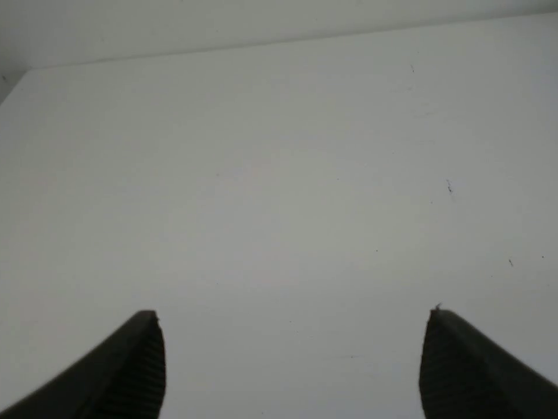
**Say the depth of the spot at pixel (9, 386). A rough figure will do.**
0.28 metres.

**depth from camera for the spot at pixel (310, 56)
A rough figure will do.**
0.53 metres.

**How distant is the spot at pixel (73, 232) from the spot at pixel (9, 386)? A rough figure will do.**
0.12 metres.

